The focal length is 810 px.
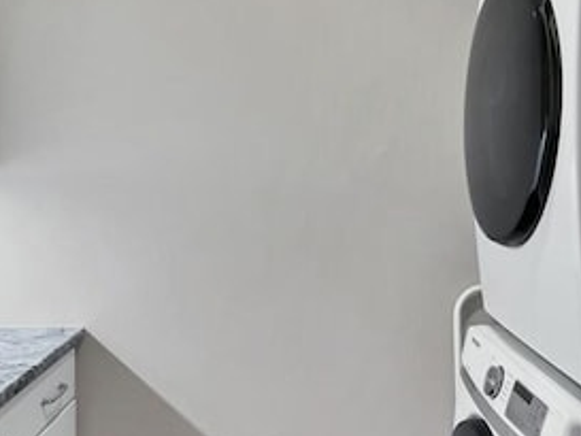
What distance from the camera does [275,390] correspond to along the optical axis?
2.41 metres

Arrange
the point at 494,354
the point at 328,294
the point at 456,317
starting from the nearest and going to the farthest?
the point at 494,354, the point at 456,317, the point at 328,294

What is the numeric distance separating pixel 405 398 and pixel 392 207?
1.83ft

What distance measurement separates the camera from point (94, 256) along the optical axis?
237 centimetres

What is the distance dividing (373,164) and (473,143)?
24.3 inches

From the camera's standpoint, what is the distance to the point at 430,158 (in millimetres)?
2360

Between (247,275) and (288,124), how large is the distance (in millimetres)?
457

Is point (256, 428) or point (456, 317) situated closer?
point (456, 317)

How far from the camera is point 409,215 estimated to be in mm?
2375

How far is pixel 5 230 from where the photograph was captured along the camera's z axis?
7.76 ft

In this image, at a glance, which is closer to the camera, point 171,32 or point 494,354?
point 494,354

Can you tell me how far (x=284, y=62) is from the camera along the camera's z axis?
234 centimetres

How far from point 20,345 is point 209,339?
539 mm

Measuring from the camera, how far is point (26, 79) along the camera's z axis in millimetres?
2345

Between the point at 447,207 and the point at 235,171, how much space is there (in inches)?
24.6

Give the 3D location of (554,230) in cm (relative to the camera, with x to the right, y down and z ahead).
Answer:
(42, 2, 133)

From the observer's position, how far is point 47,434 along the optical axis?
210 cm

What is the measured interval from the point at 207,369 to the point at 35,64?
1.03 m

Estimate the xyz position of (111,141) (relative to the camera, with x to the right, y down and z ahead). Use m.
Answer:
(-0.53, -0.23, 2.36)

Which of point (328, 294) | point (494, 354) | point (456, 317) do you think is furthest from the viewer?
point (328, 294)

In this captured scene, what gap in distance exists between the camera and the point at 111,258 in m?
2.37

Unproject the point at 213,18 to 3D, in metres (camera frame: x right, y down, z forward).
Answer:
(-0.22, -0.58, 2.33)
